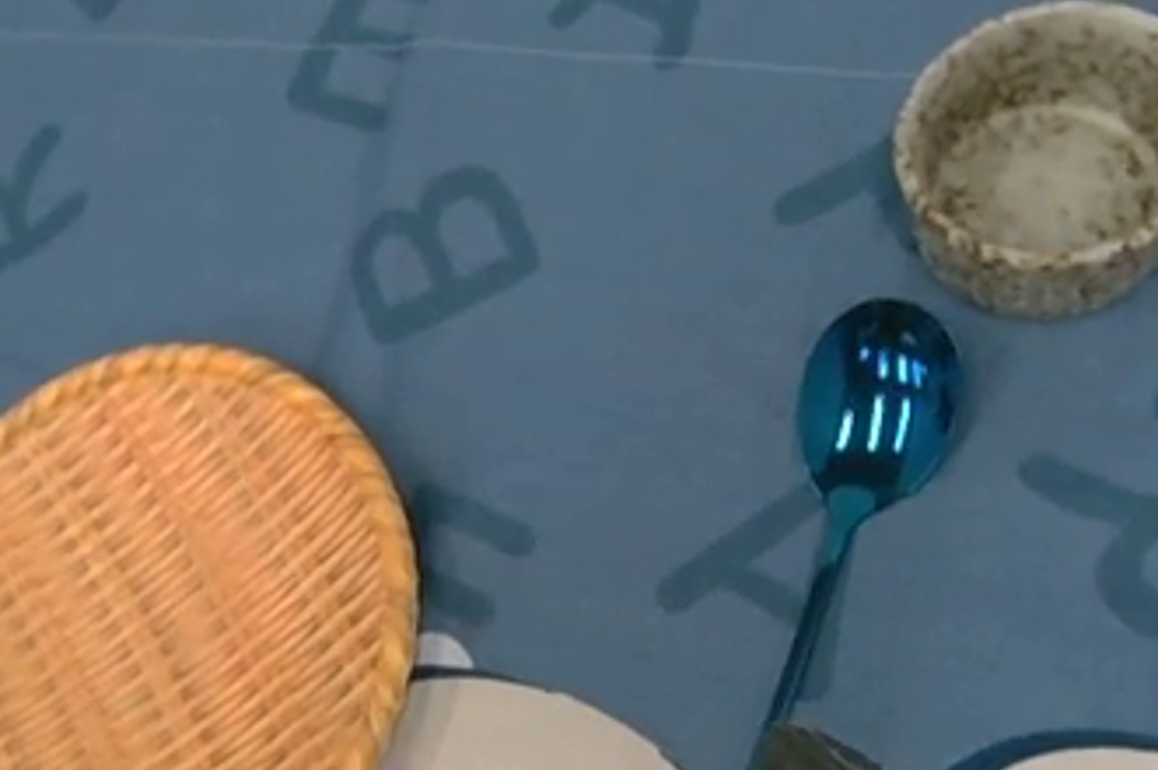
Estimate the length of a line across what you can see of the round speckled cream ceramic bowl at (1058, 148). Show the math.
Physical span ~ 7.5 cm
Edges: (1020, 13), (1115, 299)
Span in the image = sqrt((1115 - 1020)**2 + (299 - 13)**2) = 301 px
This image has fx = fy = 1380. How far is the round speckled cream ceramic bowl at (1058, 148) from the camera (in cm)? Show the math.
Depth = focal length * physical span / span in the image = 1380 * 7.5 / 301 = 34.4 cm
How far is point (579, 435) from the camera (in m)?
0.390
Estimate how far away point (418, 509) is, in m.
0.401
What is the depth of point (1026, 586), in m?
0.337
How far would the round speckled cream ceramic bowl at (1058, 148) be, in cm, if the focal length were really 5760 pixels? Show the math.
Depth = focal length * physical span / span in the image = 5760 * 7.5 / 301 = 143.5 cm
